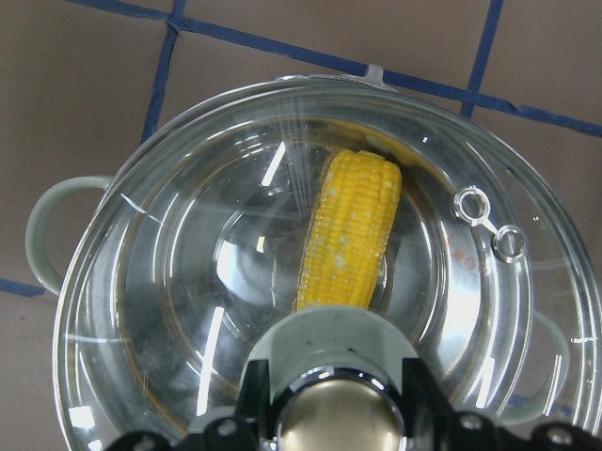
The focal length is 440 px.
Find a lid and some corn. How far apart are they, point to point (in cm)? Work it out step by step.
Lid: at (189, 283), depth ≈ 26.9 cm
Corn: at (353, 226), depth ≈ 25.9 cm
Offset in the image plane ≈ 10.5 cm
Depth offset = 26.9 - 25.9 = 1.0 cm
Straight-line distance = sqrt(offset in the image plane^2 + depth offset^2) = sqrt(10.5^2 + 1.0^2) = 10.5 cm
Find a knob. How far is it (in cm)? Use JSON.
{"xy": [329, 427], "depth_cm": 13.2}
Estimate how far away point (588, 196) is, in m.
0.36
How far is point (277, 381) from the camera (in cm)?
14.4
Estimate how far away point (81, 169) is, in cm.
34.8
